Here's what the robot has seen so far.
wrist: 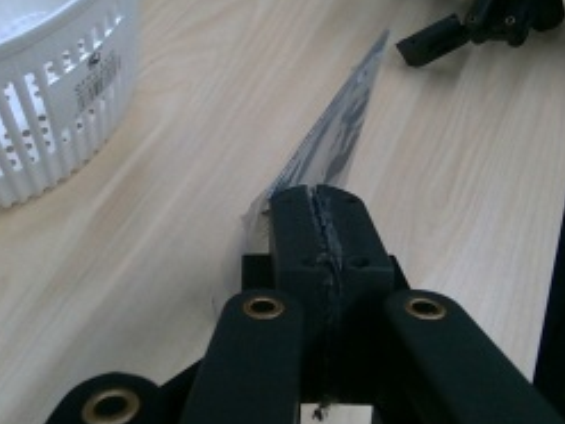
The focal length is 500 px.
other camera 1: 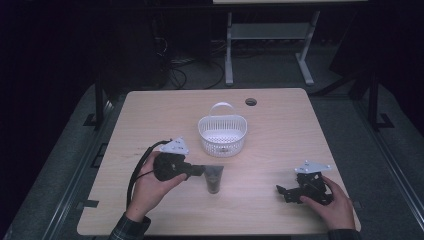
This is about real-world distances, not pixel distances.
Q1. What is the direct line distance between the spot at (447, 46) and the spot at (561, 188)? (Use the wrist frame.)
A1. 11 centimeters

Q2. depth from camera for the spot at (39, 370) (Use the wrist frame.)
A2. 20 centimeters

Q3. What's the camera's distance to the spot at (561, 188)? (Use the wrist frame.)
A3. 31 centimeters

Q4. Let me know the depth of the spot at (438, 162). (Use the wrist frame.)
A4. 30 centimeters

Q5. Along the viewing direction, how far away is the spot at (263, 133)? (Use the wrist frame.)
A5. 28 centimeters

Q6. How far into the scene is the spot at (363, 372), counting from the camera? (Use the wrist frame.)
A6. 9 centimeters

